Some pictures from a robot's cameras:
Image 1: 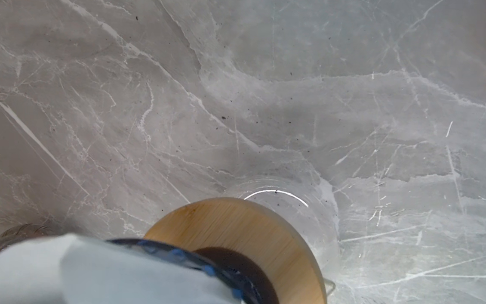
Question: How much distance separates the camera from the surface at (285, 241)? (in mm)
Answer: Maybe 123 millimeters.

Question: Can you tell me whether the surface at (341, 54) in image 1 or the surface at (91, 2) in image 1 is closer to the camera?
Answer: Closer: the surface at (341, 54) in image 1

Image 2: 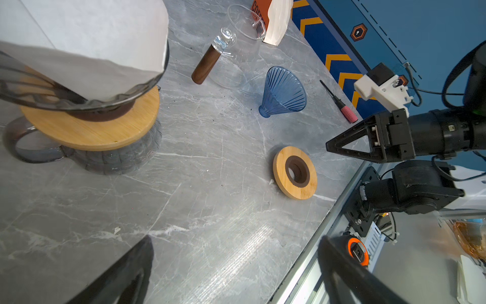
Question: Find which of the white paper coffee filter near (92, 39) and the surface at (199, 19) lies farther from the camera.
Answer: The surface at (199, 19) is deeper.

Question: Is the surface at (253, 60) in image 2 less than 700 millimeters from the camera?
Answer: yes

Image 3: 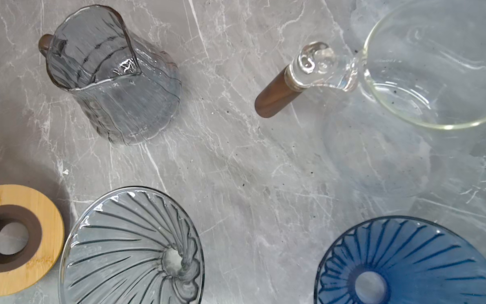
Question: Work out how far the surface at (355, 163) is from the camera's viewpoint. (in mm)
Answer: Estimated at 256 millimeters.

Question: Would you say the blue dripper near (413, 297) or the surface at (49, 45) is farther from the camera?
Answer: The more distant is the surface at (49, 45).

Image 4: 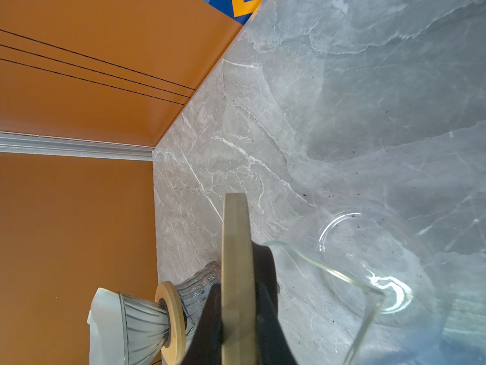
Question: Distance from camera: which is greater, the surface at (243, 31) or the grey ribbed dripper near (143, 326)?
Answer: The surface at (243, 31) is the more distant one.

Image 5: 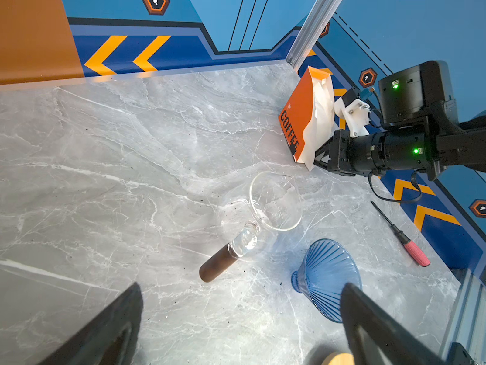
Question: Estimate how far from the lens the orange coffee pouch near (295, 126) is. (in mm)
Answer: That's 443 millimeters.

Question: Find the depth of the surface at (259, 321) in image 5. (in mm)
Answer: 294 millimeters from the camera.

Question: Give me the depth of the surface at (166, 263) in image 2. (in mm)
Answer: Estimated at 217 millimeters.

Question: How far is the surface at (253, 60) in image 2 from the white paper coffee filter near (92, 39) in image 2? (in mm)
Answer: About 373 millimeters.

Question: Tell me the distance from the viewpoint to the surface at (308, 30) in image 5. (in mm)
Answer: That's 604 millimeters.

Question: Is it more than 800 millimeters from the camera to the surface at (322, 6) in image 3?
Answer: no

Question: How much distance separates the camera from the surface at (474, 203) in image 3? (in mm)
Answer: It's roughly 234 millimeters from the lens.

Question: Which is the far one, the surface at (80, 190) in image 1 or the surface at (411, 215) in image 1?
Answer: The surface at (80, 190) in image 1 is the more distant one.

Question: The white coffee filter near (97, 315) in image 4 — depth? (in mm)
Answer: That's 244 millimeters.

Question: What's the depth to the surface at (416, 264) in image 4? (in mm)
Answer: Estimated at 160 millimeters.

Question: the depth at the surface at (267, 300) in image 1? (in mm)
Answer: 125 millimeters from the camera.

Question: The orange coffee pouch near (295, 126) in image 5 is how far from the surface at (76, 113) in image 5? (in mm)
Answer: Roughly 398 millimeters in a straight line.

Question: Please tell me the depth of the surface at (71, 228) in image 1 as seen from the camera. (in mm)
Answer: Looks like 314 millimeters.

